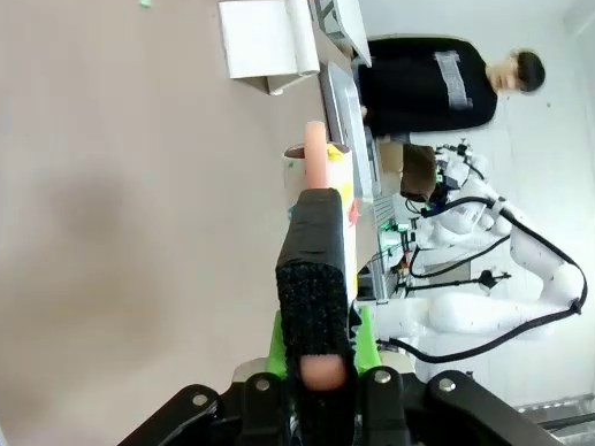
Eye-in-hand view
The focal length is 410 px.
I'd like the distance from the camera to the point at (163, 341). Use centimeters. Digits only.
30.9
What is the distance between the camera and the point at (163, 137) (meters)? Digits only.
0.343
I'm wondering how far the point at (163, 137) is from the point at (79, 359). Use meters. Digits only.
0.199
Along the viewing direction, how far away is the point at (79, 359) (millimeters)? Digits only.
228
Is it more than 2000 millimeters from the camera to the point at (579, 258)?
yes
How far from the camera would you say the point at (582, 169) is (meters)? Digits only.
3.394
